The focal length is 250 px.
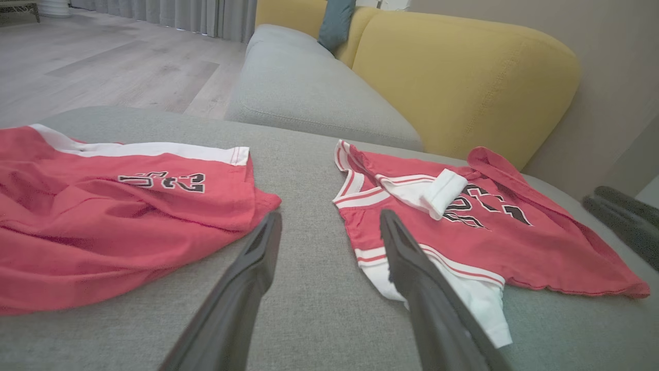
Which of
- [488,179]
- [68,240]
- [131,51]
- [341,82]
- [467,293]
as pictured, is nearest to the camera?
[68,240]

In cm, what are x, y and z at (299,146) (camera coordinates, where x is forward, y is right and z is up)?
(39.3, -4.6, 7.9)

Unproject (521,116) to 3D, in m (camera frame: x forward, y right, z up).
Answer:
(0.647, 0.505, 0.212)

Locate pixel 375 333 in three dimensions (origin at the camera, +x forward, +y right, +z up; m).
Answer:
(0.189, 0.035, -0.104)

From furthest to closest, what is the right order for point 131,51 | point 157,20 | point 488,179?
point 157,20 → point 131,51 → point 488,179

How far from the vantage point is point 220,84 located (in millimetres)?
1669

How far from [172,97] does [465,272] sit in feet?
5.13

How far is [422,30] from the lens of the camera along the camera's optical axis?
90.4 centimetres

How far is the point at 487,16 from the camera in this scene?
100.0cm

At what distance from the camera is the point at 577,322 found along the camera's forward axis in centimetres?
25.0

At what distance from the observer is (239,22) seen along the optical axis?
9.909 ft

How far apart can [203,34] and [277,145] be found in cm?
353.7

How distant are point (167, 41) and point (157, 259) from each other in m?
2.92

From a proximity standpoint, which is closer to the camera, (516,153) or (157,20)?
(516,153)

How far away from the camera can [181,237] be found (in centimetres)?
17.5

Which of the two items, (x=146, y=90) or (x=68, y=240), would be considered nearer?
(x=68, y=240)

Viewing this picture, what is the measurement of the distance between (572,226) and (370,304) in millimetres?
350

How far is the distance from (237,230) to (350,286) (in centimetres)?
10.5

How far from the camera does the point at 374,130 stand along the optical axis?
674mm

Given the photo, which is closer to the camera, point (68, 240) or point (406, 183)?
point (68, 240)

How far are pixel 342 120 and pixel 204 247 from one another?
536mm

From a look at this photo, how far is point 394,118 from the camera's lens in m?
0.76

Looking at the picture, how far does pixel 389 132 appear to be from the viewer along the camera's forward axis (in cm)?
69.4
